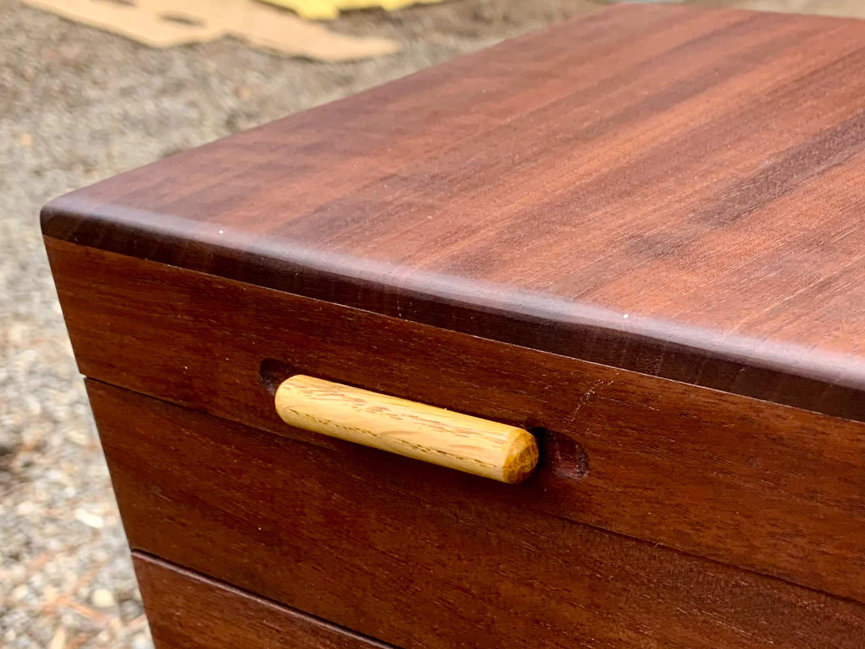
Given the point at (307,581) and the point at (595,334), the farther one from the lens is the point at (307,581).
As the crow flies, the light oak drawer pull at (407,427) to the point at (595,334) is 5.9 centimeters.
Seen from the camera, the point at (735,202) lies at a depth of 54.0 centimeters.
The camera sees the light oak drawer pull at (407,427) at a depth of 52.2 centimeters.
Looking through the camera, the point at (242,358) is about 56.0 centimeters away.
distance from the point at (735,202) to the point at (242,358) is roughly 13.3 centimeters
